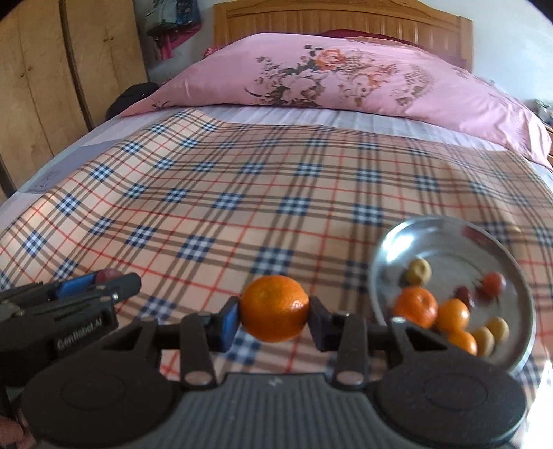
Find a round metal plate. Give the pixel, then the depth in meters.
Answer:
[431, 239], 0.269 meters

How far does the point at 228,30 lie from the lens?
1487 mm

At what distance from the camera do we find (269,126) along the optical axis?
1.895 ft

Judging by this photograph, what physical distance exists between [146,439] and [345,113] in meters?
0.786

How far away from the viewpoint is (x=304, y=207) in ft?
1.131

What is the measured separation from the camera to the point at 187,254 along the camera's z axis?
0.306m

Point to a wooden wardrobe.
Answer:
(69, 69)

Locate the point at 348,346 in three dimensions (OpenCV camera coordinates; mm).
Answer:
(21, 31, 71)

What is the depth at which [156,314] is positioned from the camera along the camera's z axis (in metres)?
0.247

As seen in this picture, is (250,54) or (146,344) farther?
(250,54)

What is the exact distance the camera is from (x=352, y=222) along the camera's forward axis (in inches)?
12.41

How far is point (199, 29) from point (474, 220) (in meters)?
2.362

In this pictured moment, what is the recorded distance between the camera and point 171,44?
1.647 m

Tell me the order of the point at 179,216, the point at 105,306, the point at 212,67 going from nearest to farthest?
the point at 105,306 < the point at 179,216 < the point at 212,67

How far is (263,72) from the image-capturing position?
2.188 feet

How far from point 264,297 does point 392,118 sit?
72.6cm

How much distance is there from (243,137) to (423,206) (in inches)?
16.03

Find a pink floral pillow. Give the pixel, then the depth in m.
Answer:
[346,76], 0.625 m

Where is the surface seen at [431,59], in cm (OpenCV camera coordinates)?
(69.9, -82.6, 78.7)
